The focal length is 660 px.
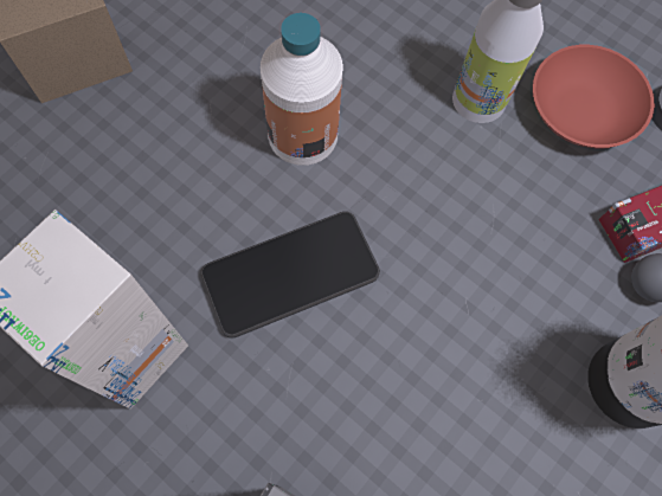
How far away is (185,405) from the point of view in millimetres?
556

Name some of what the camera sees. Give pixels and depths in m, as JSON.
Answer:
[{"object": "ball", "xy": [659, 277], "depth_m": 0.566}, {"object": "bottle", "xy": [501, 47], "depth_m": 0.555}, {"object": "bowl", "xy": [592, 96], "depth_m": 0.670}, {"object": "phone", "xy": [289, 274], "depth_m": 0.591}]

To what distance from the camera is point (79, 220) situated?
612 mm

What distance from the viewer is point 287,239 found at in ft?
1.977

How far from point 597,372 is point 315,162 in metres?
0.311

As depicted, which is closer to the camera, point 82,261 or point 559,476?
point 82,261

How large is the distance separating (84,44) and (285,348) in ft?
1.102

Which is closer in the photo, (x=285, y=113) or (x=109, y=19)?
(x=285, y=113)

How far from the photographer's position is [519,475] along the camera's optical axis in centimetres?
54.5

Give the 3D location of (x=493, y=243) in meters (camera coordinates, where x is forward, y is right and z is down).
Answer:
(0.616, 0.149, -0.004)

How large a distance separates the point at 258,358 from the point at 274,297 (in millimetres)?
54

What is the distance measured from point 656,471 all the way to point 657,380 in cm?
13.0

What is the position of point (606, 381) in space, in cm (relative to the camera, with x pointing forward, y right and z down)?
(53.8, 22.1, 10.8)

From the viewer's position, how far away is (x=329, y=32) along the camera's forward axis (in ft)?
2.278

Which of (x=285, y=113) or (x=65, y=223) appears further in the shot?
(x=285, y=113)

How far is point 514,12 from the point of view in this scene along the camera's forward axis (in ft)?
1.745

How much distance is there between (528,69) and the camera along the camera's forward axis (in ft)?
2.246

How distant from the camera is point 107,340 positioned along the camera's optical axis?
0.422 meters
